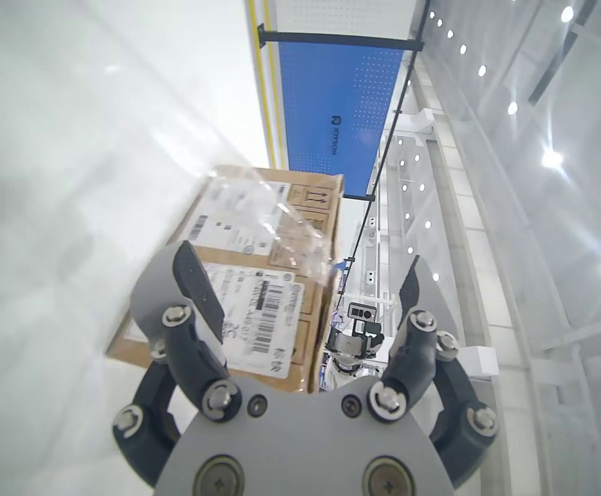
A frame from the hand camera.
Operator: From this vantage point, how far off is the point at (x=510, y=460), in m? Answer in JSON.
Robot: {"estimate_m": 4.37}
Operator: Let me know whether the point at (x=485, y=274) is farther from the camera than 4.7 m. Answer in JSON.
Robot: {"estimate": true}
Operator: Which is more close to camera, the point at (x=442, y=176) or the point at (x=307, y=127)? Answer in JSON.
Robot: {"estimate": "point at (x=307, y=127)"}
Operator: Figure out whether the point at (x=324, y=163) or the point at (x=318, y=114) is nearer the camera. Answer in JSON.
Robot: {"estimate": "point at (x=318, y=114)"}
Operator: how far the point at (x=386, y=182) from the point at (x=510, y=460)
Measure in m. Answer in JSON.
Robot: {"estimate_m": 10.00}
Operator: How far from the camera would you say the point at (x=386, y=182) is, in m? Answer in JSON.
Robot: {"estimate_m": 10.47}
Operator: In three-dimensional space, how far apart are the point at (x=324, y=163) and the point at (x=442, y=176), in m? Answer in JSON.
Robot: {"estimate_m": 8.94}
